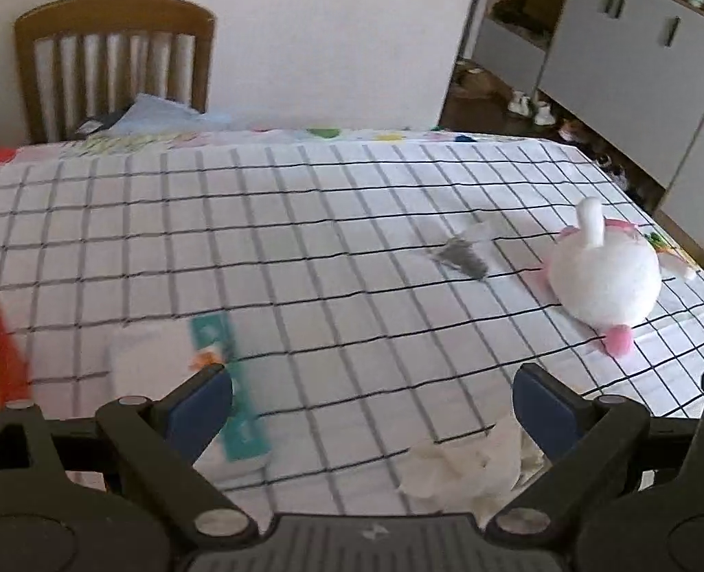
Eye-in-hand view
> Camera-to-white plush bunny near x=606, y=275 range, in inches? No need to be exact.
15 in
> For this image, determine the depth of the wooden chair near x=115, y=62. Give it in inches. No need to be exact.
38 in
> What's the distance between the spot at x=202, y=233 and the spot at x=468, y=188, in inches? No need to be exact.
12 in
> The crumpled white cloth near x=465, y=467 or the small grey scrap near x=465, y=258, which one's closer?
the crumpled white cloth
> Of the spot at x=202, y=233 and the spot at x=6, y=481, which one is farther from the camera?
the spot at x=202, y=233
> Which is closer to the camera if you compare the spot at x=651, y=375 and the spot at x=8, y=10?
the spot at x=651, y=375
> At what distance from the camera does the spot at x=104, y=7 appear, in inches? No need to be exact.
33 in
